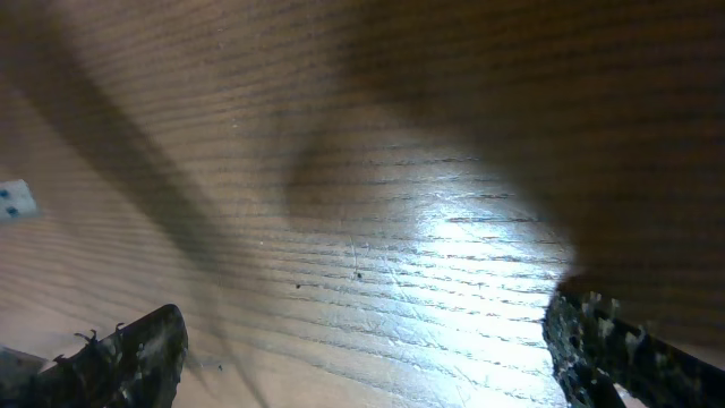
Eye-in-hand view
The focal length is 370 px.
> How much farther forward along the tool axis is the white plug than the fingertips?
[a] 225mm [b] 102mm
b
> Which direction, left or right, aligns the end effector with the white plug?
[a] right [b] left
b
